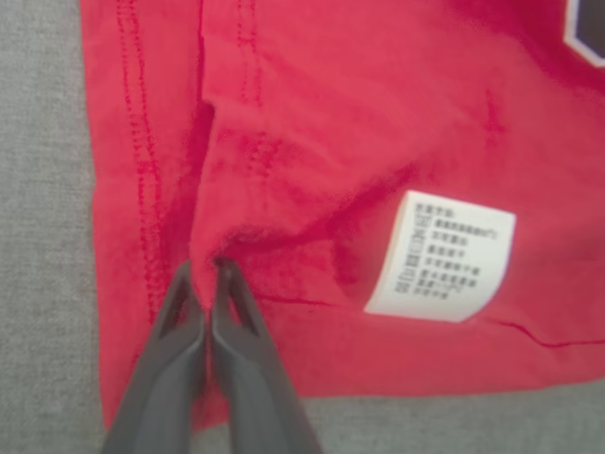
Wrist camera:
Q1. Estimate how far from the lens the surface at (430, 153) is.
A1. Maybe 0.147m.

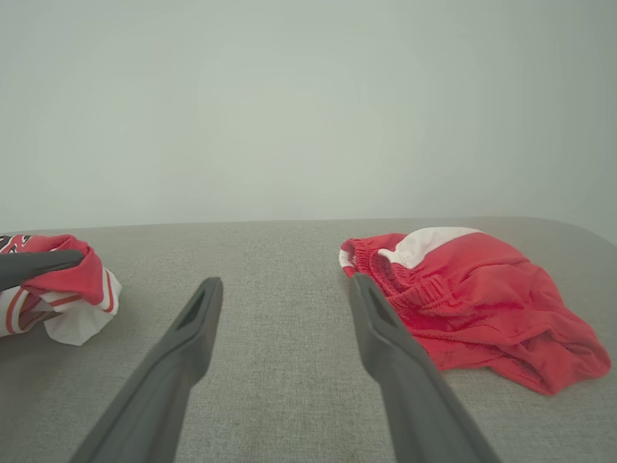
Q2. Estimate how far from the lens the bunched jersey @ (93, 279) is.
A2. Maybe 0.197m.

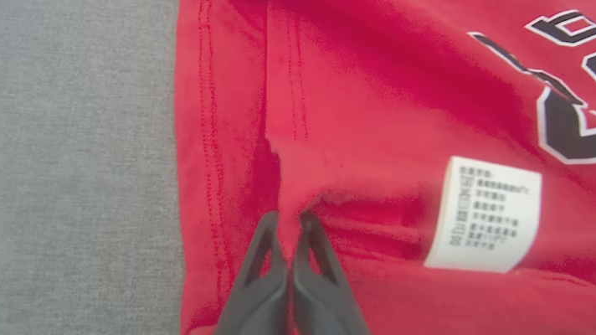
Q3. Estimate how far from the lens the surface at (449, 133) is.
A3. Maybe 0.201m.

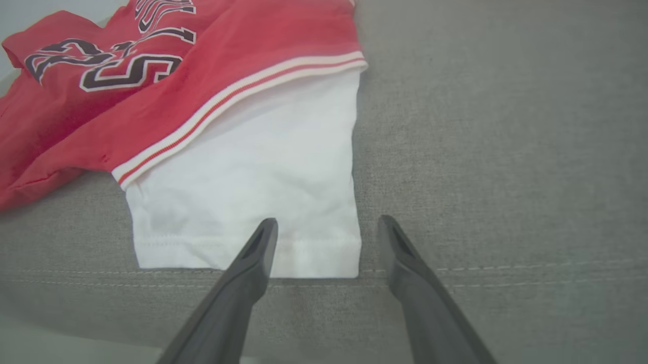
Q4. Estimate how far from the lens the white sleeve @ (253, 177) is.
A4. Maybe 0.126m.

